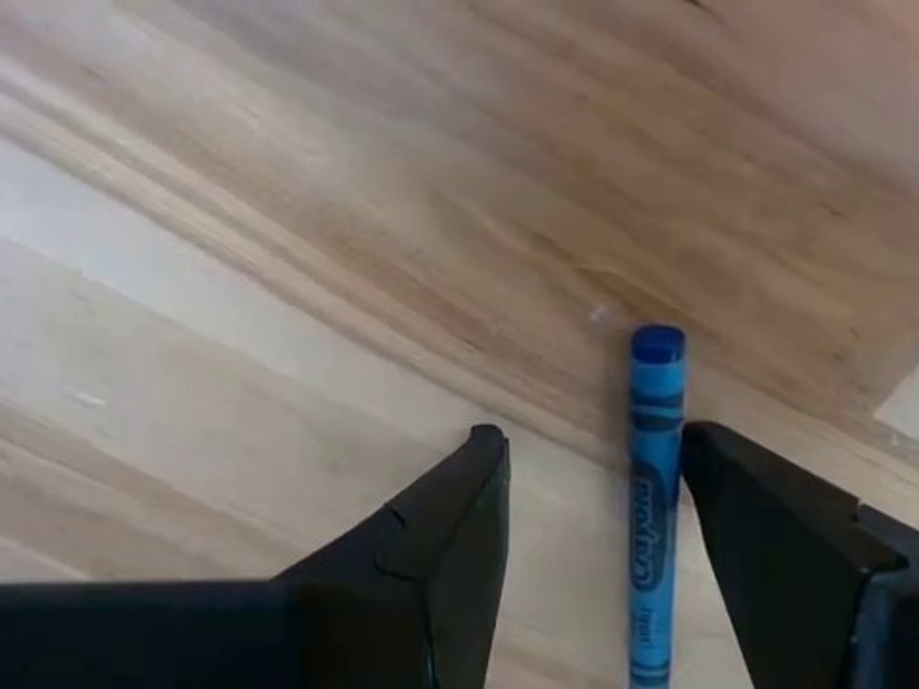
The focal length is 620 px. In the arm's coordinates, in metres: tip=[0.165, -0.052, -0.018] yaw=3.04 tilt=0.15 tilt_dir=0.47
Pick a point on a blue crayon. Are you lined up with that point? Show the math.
Blue crayon: at (659, 341)
Where the gripper would land: (613, 449)
Offset right in the picture ≈ 0.006 m
Offset up in the picture ≈ 0.024 m
Picture right, in the arm's axes = (cos(yaw), sin(yaw)) = (cos(3.04), sin(3.04)) = (-0.995, 0.101)
Picture up, in the arm's axes = (-sin(yaw), cos(yaw)) = (-0.101, -0.995)
Move = offset right × picture right + offset up × picture up = 0.006 × (-0.995, 0.101) + 0.024 × (-0.101, -0.995) = (-0.008, -0.023) m
Target = tip + move = (0.165, -0.052) + (-0.008, -0.023) = (0.157, -0.075) m
Length of the move = √((-0.008)² + (-0.023)²) = 0.024 m
Lined up (within 0.02 m)? 0.024 ≥ 0.02, so no
